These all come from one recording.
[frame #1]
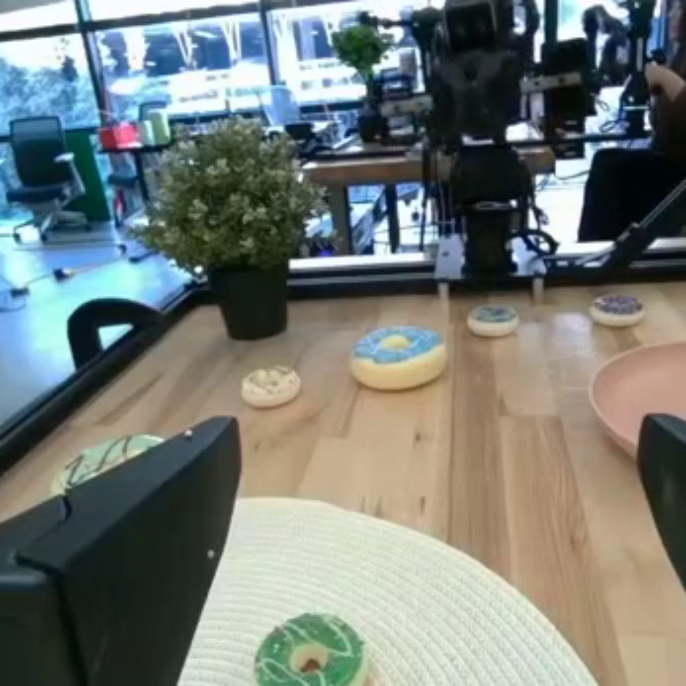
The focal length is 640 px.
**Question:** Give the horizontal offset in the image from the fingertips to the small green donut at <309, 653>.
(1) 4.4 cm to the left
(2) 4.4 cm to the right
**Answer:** (1)

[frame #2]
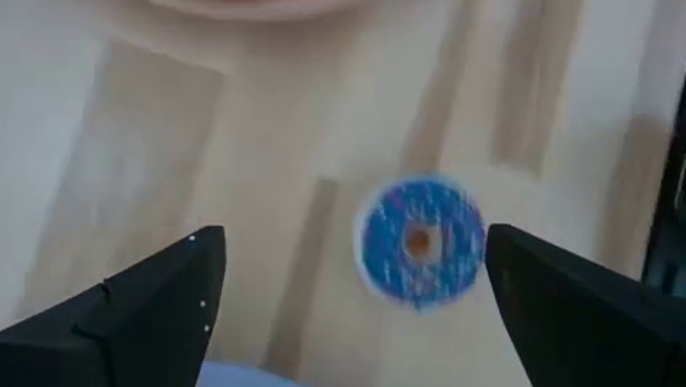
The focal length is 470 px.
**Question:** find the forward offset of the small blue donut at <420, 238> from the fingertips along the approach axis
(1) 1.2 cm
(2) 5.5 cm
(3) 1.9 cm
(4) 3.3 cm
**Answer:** (2)

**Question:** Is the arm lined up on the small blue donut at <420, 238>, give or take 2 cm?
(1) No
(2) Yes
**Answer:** (1)

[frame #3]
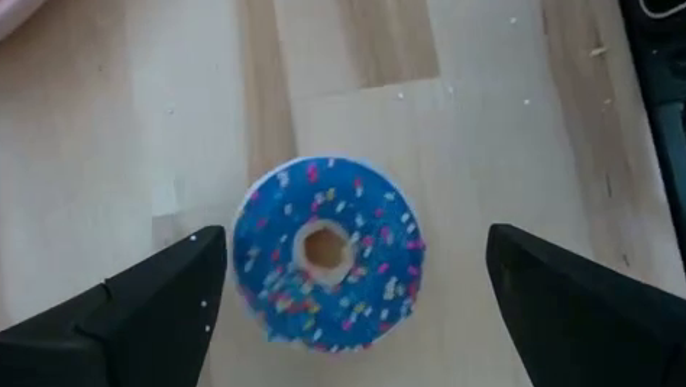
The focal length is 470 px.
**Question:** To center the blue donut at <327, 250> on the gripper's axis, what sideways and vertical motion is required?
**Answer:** 0.8 cm to the left; 0.4 cm down.

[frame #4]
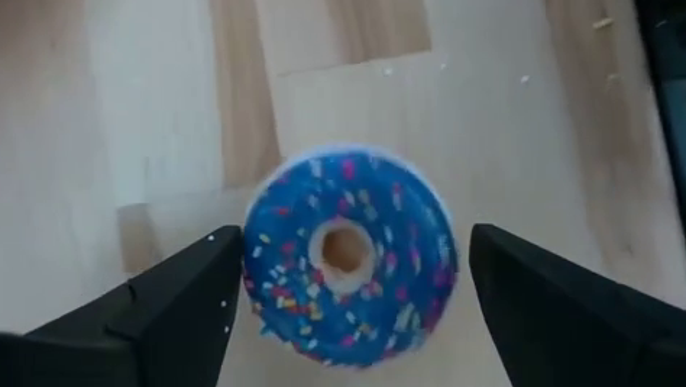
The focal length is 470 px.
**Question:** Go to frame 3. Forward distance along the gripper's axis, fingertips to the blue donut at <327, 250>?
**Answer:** 0.6 cm.

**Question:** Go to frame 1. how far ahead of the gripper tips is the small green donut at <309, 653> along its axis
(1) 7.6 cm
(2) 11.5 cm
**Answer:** (2)

